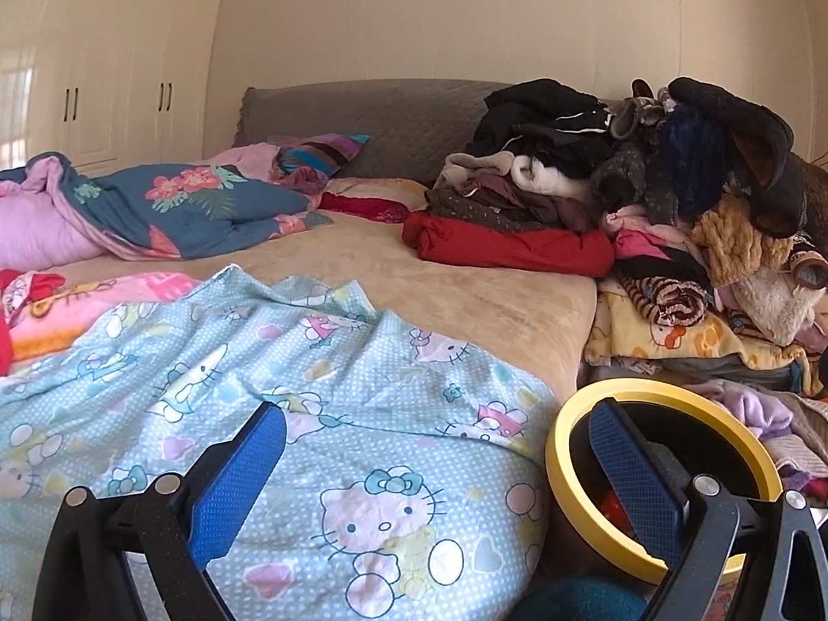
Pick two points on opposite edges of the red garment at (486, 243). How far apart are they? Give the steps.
Actual span: about 56.2 cm
Edges: (402, 234), (613, 258)
Apparent span = sqrt((613 - 402)^2 + (258 - 234)^2) = 212 px
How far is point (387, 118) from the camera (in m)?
1.573
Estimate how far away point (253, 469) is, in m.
0.085
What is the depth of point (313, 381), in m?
0.389
